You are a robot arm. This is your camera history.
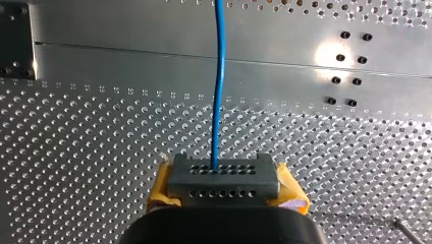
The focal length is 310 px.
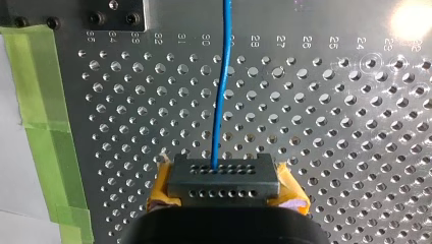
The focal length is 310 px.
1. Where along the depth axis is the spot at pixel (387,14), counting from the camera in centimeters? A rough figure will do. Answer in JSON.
{"estimate_cm": 22}
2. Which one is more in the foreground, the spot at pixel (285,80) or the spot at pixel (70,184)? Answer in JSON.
{"estimate": "spot at pixel (285,80)"}
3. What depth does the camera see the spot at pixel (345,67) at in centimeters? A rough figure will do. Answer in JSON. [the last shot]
{"estimate_cm": 24}
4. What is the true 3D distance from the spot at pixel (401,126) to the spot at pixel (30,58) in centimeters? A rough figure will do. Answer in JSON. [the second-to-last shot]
{"estimate_cm": 54}
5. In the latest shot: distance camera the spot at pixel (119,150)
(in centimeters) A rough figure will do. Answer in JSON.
{"estimate_cm": 30}
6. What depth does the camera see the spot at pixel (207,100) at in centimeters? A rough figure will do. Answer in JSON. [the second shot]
{"estimate_cm": 27}
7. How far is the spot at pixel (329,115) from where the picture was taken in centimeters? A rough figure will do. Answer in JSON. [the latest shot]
{"estimate_cm": 26}
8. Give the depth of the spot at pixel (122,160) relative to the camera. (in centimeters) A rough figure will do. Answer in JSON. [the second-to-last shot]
{"estimate_cm": 47}
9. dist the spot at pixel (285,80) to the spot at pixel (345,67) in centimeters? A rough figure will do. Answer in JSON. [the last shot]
{"estimate_cm": 5}
